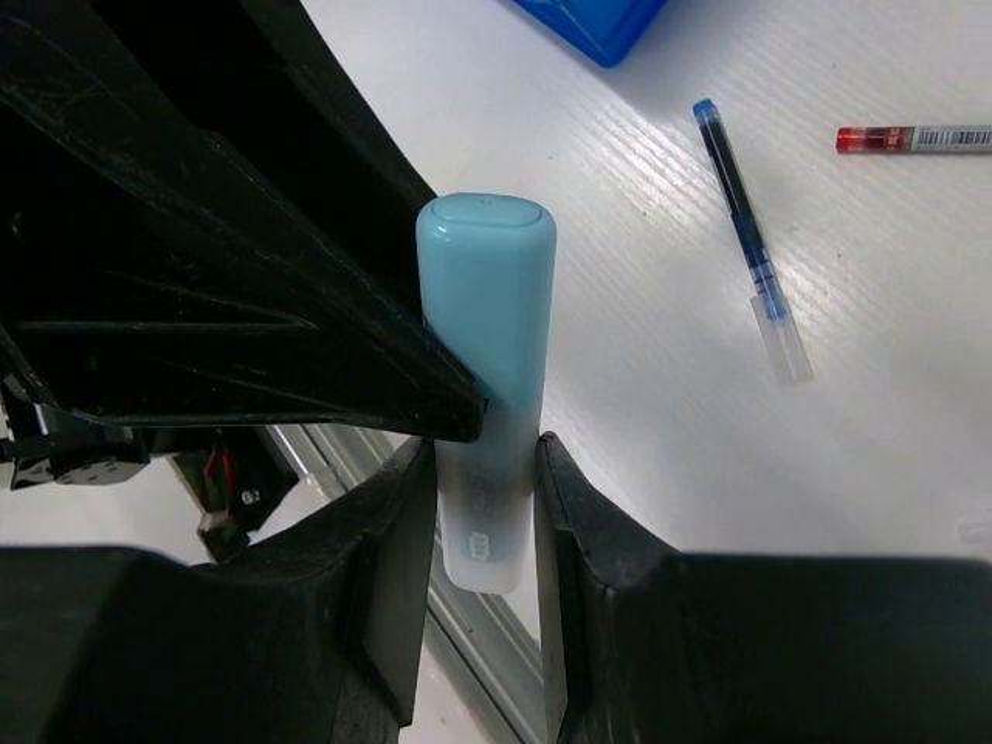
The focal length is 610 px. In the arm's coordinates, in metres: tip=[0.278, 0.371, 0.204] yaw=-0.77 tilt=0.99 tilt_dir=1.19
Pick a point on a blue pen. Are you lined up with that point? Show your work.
Blue pen: at (769, 306)
Spot straight below the gripper: (681, 409)
Offset right in the picture ~ 0.042 m
Offset up in the picture ~ 0.049 m
Picture right, in the arm's axes = (cos(yaw), sin(yaw)) = (cos(-0.77), sin(-0.77)) = (0.718, -0.696)
Picture up, in the arm's axes = (-sin(yaw), cos(yaw)) = (0.696, 0.718)
Move = offset right * picture right + offset up * picture up = 0.042 * (0.718, -0.696) + 0.049 * (0.696, 0.718) = (0.064, 0.006) m
Target = tip + move = (0.278, 0.371) + (0.064, 0.006) = (0.342, 0.377) m
Length of the move = sqrt(0.064**2 + 0.006**2) = 0.064 m
Lined up (within 0.02 m)? 0.064 >= 0.02, so no
